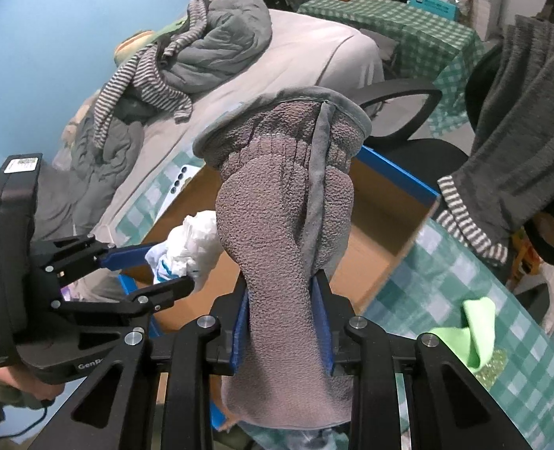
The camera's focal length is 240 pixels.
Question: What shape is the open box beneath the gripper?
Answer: The open box is rectangular.

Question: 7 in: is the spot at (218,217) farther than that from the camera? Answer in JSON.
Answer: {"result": false}

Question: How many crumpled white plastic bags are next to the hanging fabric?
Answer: There is one crumpled white plastic bag.

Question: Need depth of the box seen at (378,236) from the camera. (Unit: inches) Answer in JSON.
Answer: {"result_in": 11.4}

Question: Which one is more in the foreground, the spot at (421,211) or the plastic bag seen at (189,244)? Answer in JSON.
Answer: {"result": "plastic bag seen at (189,244)"}

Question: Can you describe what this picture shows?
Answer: Black gripper arms hold up a grey-brown fabric item above an open box on a checked cloth, with a bed and an office chair in the background.

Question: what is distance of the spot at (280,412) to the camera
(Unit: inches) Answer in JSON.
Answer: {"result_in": 3.4}

